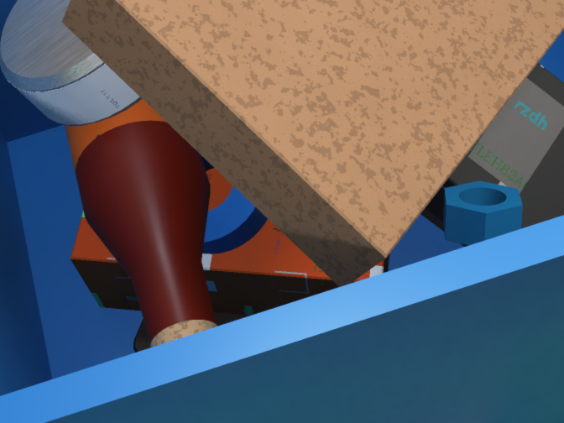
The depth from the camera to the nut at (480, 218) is 16.2 inches.
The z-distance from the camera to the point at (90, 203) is 17.0 inches.
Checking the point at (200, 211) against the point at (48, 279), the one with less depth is the point at (200, 211).
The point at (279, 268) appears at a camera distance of 19.2 inches.
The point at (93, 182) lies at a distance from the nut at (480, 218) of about 6.7 inches.
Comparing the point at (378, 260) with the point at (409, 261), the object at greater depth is the point at (409, 261).
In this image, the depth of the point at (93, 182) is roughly 16.9 inches.
